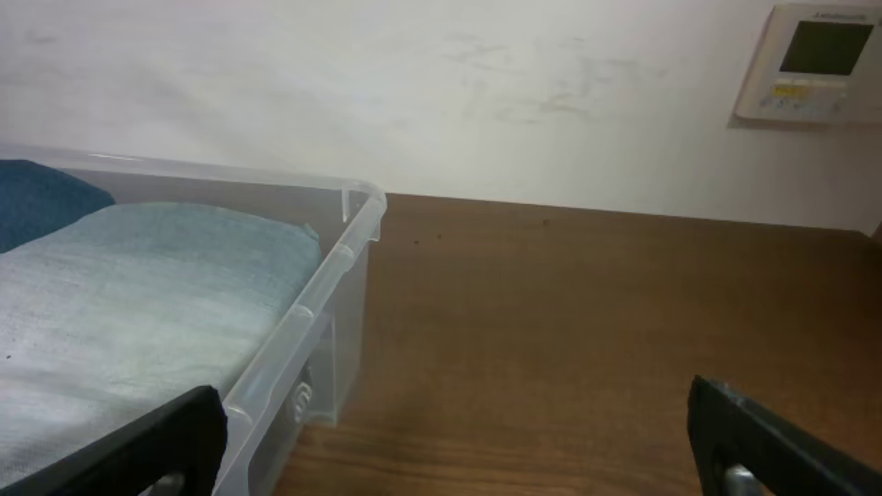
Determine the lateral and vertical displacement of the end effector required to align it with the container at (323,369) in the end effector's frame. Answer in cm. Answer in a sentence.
To center the container at (323,369) on the tool axis, the gripper moves 6.8 centimeters left and 10.5 centimeters down.
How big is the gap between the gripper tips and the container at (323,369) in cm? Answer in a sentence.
The separation between the fingertips and the container measures 18.6 centimeters.
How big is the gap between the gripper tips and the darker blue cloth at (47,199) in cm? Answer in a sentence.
The separation between the fingertips and the darker blue cloth measures 31.5 centimeters.
